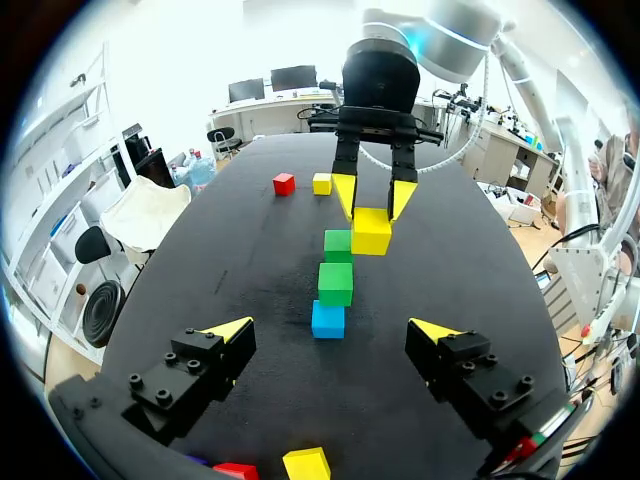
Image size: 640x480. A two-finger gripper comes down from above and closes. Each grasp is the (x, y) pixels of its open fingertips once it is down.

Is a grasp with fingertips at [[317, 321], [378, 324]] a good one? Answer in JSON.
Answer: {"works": false, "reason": "slips"}

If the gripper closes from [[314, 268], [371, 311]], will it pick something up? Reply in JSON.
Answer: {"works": true}

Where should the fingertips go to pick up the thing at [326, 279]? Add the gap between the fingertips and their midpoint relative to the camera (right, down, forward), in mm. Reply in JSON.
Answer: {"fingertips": [[303, 303], [362, 304]], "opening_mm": 58, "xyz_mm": [3, 59, 202]}

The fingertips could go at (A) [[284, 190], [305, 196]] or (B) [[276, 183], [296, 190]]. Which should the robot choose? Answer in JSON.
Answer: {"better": "B", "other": "finger_hits_object"}

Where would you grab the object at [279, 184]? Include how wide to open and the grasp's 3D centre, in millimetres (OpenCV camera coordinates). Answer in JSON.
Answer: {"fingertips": [[270, 188], [298, 190]], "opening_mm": 63, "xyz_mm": [-89, -107, 393]}

